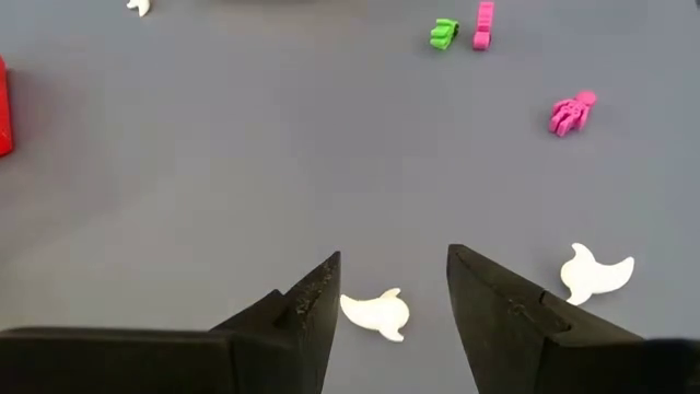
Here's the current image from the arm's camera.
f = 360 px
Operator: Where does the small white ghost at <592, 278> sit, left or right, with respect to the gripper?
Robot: right
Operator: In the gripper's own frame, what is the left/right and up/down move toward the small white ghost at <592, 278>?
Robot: right: 93 mm, down: 28 mm
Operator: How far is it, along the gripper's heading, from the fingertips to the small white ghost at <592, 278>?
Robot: roughly 35 mm
